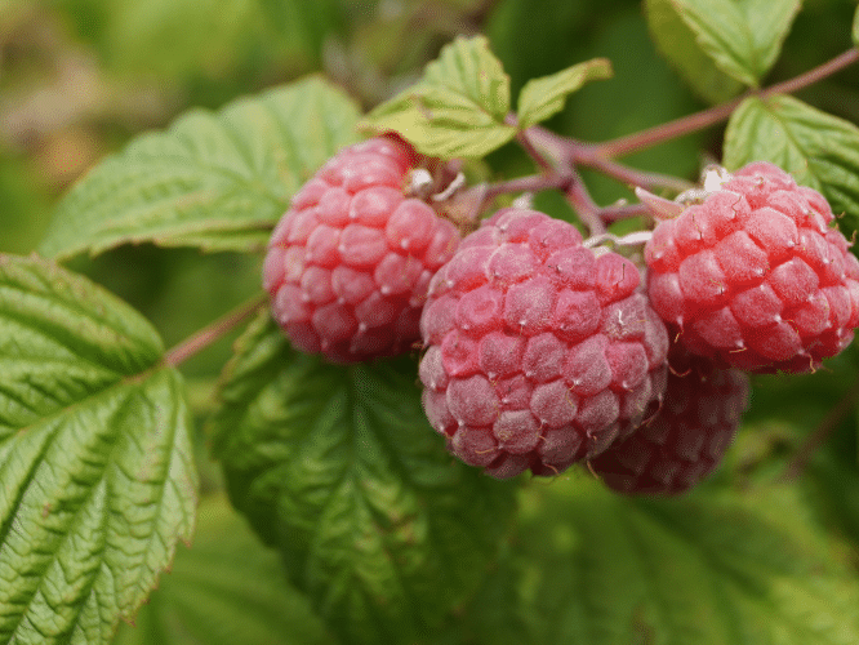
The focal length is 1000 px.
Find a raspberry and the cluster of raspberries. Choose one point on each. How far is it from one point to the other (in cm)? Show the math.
Raspberry: at (538, 348), depth: about 7.3 cm
Cluster of raspberries: at (568, 316), depth: about 7.4 cm
Offset in the image plane: about 0.3 cm
Depth offset = 7.4 - 7.3 = 0.1 cm
Distance = sqrt(offset in the image plane^2 + depth offset^2) = sqrt(0.3^2 + 0.1^2) = 0.3 cm
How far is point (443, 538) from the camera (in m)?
0.09
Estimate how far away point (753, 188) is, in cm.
7.6
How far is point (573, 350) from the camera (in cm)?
7.4
